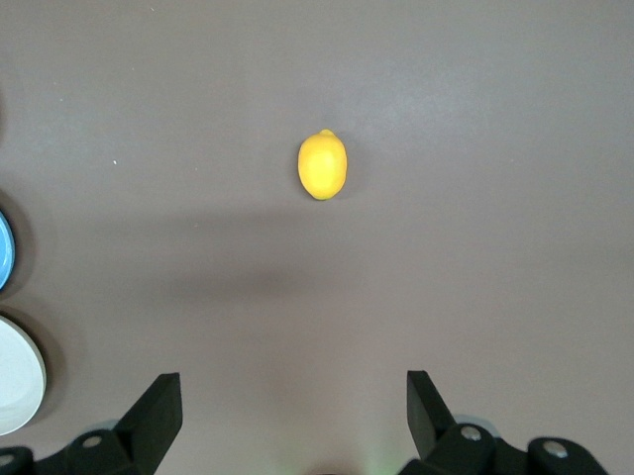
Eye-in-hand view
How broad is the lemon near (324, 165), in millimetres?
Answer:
65 mm wide.
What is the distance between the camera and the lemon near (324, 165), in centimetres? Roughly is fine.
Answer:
48 cm from the camera.
